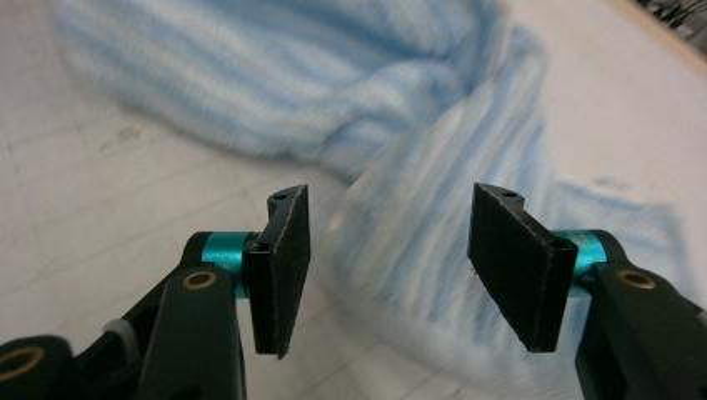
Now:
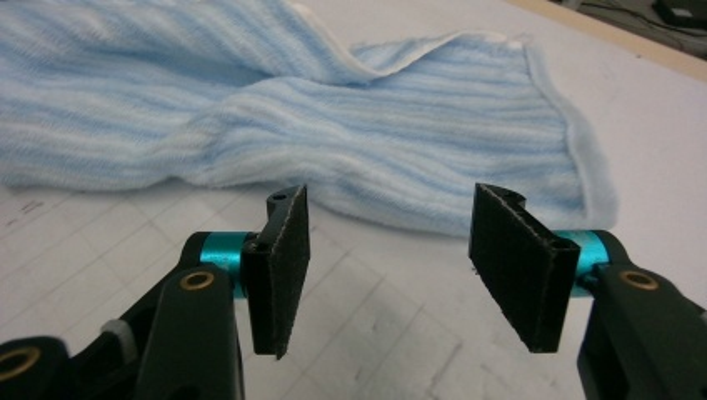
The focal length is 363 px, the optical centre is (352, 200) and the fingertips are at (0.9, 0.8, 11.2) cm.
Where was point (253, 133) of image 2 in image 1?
[378, 133]
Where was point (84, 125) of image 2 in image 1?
[219, 68]
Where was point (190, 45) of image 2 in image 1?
[350, 10]
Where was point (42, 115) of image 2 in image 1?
[180, 42]
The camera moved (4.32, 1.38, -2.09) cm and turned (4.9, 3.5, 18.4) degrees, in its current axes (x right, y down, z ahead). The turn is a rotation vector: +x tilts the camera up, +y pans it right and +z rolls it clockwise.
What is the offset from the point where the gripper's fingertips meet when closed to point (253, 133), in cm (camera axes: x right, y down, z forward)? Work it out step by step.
In image 1: (378, 133)
Lens distortion: small
Corrected for the turn = (378, 133) rotated by (-4.9, -3.5, -18.4) degrees = (339, 163)
Shift in x = 339 - 253 = 86 px
Pixels from centre = 339 - 352 = -13 px
Depth = (focal length × move right - pixels from centre × move ahead) / shift = (363 × 4.32 - (-13) × (-2.09)) / 86 = (1568.16 - 27.17) / 86 = 1540.99 / 86 = 17.9 cm
Right of the camera = (x - centre x) × depth / focal length = (253 - 352) × 17.9 / 363 = -4.9 cm
Down from the camera = (y - centre y) × depth / focal length = (133 - 200) × 17.9 / 363 = -3.3 cm
Offset = (right, down, depth) - fingertips = (-4.9, -3.3, 17.9) - (0.9, 0.8, 11.2) = (-5.8, -4.1, 6.7) cm
Between the fingers? no
